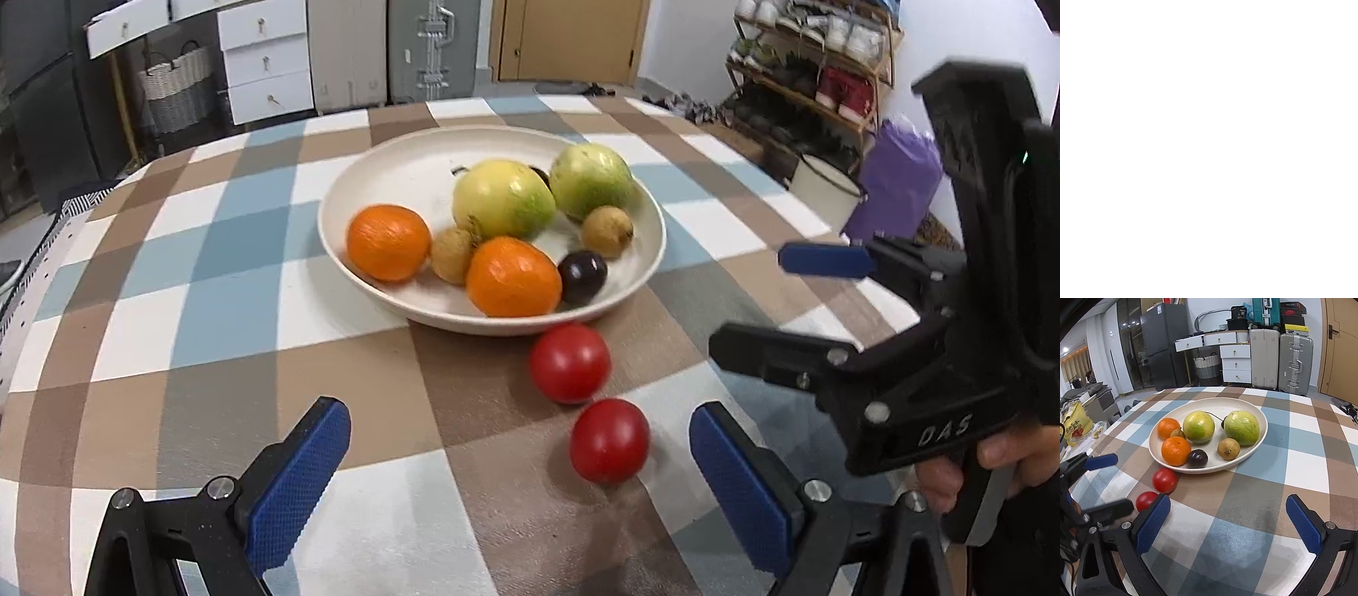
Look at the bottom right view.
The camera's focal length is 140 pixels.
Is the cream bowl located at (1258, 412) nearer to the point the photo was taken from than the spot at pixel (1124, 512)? No.
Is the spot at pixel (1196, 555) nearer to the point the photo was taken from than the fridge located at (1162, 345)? Yes.
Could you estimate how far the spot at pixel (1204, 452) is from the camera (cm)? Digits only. 18.0
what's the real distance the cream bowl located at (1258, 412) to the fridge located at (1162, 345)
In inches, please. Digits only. 82.0
